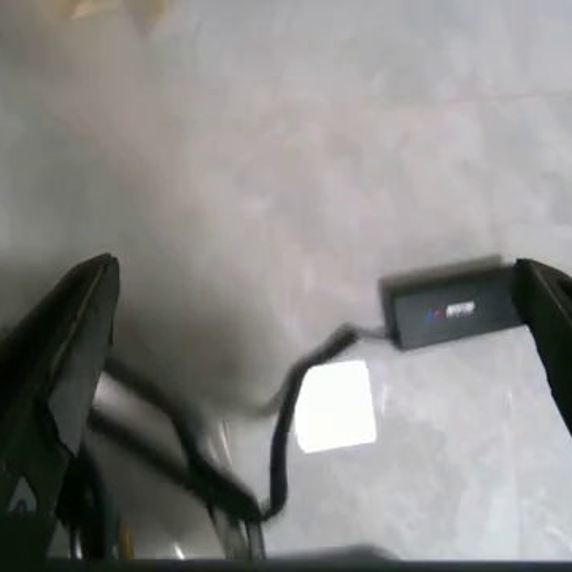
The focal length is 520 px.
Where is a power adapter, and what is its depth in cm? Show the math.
Position in the image: (447, 304)
Endpoints: (444, 268), (457, 338)
Apparent span = √((457 - 444)² + (338 - 268)²) = 71 px
Actual span ≈ 10.9 cm
Distance = focal length · actual span / apparent span = 520 · 10.9 / 71 = 79.8 cm
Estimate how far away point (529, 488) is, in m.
0.809
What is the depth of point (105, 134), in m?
0.761
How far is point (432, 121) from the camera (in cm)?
78.9
